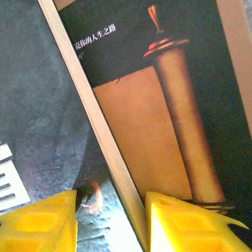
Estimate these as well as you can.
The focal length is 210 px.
Question: To grab the scroll-cover book seen at (x=164, y=105), do I steer left or right?
Answer: Right, that's it.

Question: As viewed from the wrist camera, by how much is the scroll-cover book seen at (x=164, y=105) above or below the gripper's line?
Answer: Shift 1.7 inches up to line up.

Question: fingertips to the scroll-cover book seen at (x=164, y=105), forward component along the approach axis only?
Answer: Estimated 0.3 inches.

